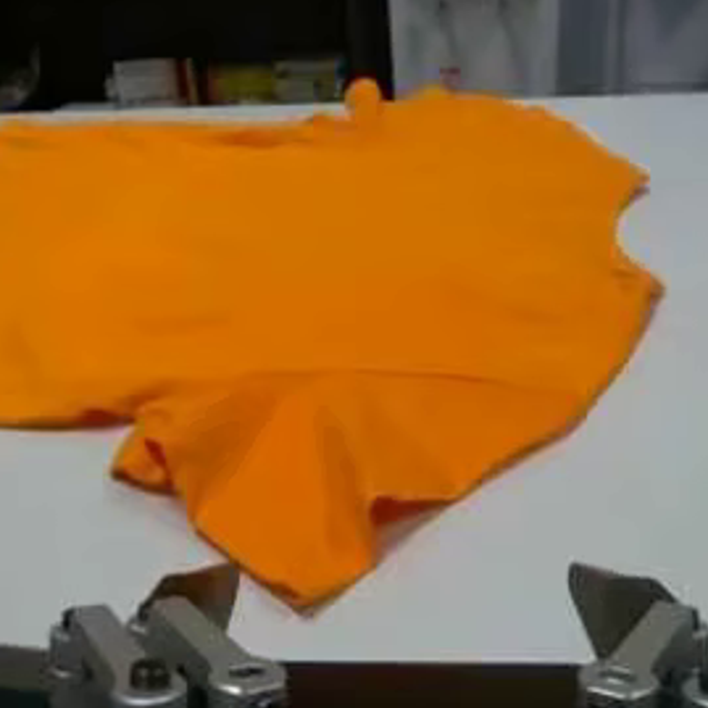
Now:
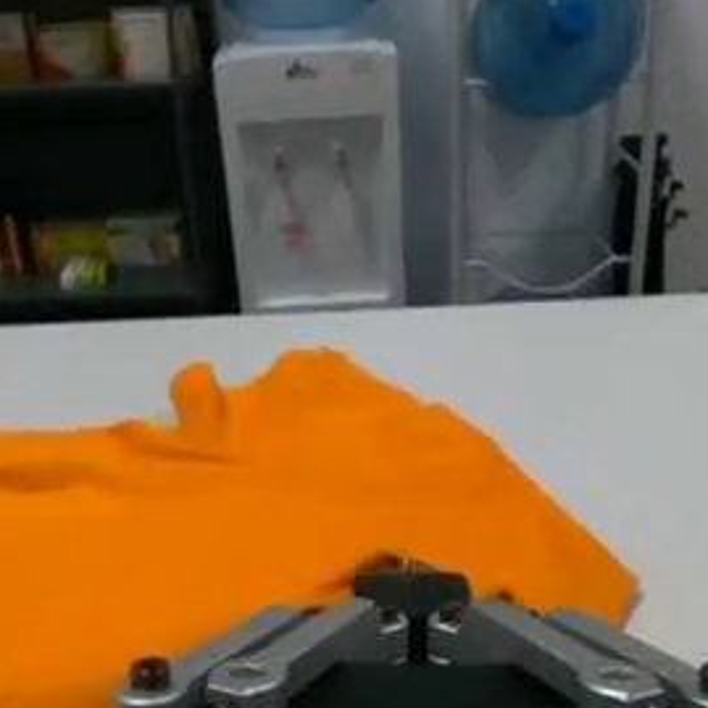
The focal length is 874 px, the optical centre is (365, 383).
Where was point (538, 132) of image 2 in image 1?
out of view
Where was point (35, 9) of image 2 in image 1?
out of view
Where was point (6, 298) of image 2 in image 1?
hidden
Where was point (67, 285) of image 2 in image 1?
hidden
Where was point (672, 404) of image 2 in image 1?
out of view
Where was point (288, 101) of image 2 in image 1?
out of view
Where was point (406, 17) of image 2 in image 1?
out of view
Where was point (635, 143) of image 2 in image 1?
out of view
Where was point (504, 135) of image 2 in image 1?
out of view
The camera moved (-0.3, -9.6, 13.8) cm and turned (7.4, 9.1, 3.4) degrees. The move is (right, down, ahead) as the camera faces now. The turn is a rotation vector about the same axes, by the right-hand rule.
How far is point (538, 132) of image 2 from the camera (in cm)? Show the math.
Same point in image 1: out of view, so can't triangulate
Depth by eye ~ 177.8 cm
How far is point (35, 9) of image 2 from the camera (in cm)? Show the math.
Same point in image 1: out of view, so can't triangulate
Depth by eye ~ 168.7 cm
